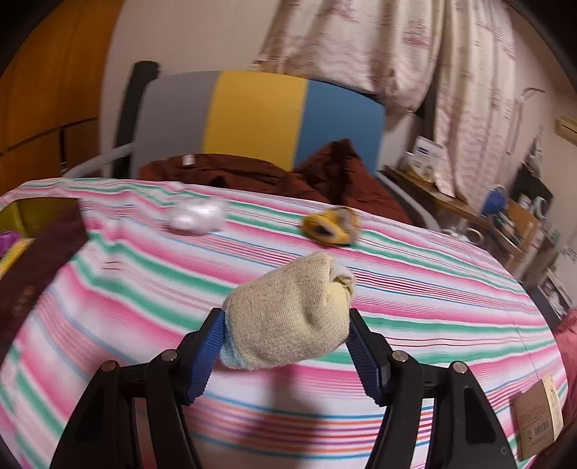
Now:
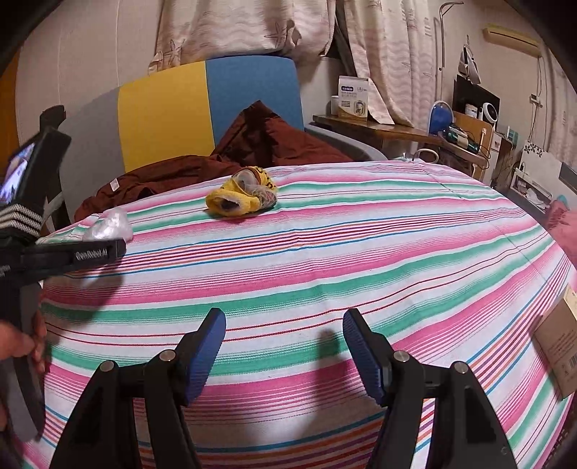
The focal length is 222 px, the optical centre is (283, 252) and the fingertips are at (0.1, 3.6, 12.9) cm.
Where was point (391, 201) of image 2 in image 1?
[437, 271]
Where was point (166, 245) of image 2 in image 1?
[260, 244]
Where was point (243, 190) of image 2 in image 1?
[339, 224]
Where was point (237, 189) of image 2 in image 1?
[334, 222]
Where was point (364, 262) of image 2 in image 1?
[410, 311]
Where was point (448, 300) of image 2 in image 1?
[459, 357]
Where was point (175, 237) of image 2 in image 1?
[268, 239]
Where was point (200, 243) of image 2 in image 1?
[292, 254]
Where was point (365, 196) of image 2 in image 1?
[419, 261]
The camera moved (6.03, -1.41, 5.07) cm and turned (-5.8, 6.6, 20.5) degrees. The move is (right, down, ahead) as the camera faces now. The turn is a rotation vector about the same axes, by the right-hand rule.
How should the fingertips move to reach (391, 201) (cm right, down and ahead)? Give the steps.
Same point in image 1: (437, 271)
Lens distortion: too large to triangulate
Depth by eye: about 27.6 cm
Right of the camera: about 15.0 cm
Down from the camera: about -7.0 cm
Offset = (right, down, depth) - fingertips = (15.0, -7.0, 27.6) - (0.1, 3.6, 12.9) = (14.9, -10.6, 14.7) cm
Is that point where the fingertips would close? no
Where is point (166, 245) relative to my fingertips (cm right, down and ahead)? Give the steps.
Same point in image 1: (260, 244)
Lens distortion: too large to triangulate
Depth by eye: about 21.2 cm
Right of the camera: about -12.3 cm
Down from the camera: about -0.7 cm
Offset = (right, down, depth) - fingertips = (-12.3, -0.7, 21.2) - (0.1, 3.6, 12.9) = (-12.4, -4.3, 8.3) cm
Is that point where the fingertips would close? no
